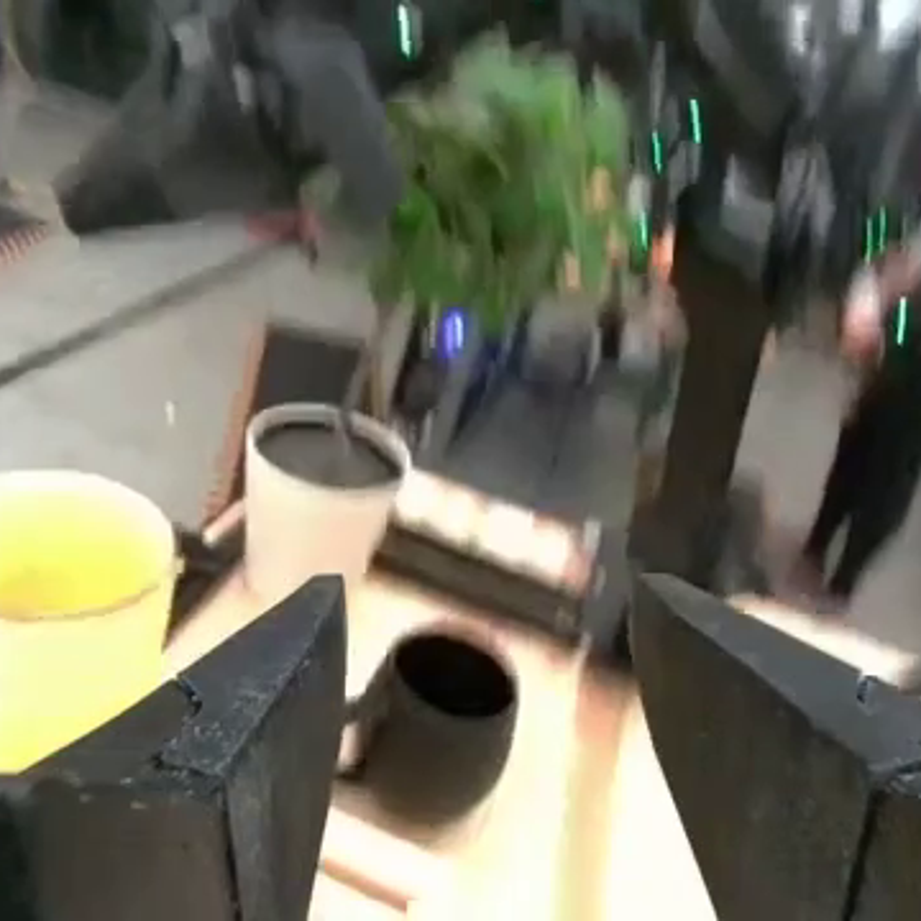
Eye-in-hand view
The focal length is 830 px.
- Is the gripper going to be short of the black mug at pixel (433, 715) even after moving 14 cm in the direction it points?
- yes
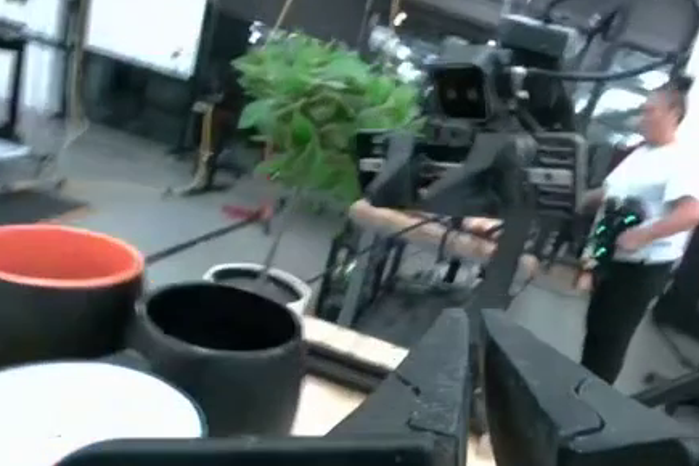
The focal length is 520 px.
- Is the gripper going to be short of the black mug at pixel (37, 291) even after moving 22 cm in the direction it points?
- no
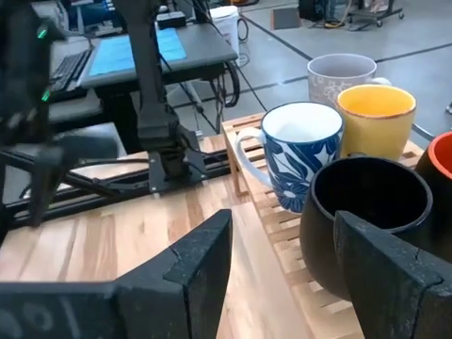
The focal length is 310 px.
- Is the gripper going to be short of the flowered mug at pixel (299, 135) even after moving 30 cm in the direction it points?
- no
